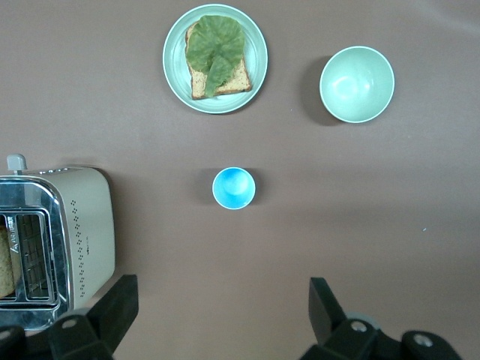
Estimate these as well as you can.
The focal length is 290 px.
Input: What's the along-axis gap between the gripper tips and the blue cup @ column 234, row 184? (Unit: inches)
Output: 17.3 inches
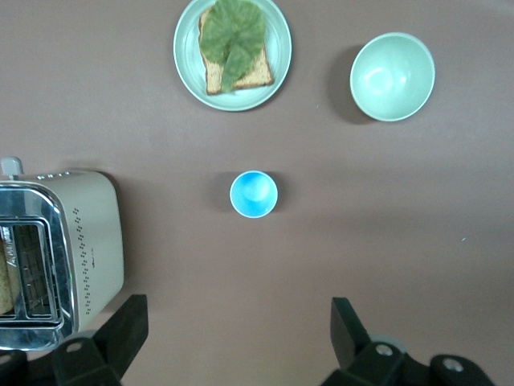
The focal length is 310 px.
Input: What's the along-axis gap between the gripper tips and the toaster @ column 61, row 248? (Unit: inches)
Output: 10.1 inches
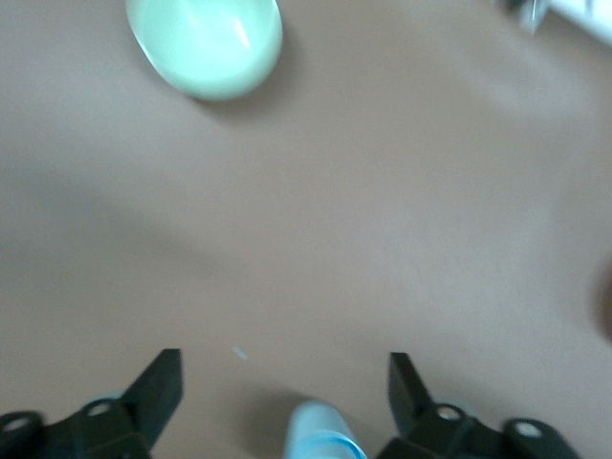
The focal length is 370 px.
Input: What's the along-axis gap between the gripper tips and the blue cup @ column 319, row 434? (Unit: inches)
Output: 6.4 inches
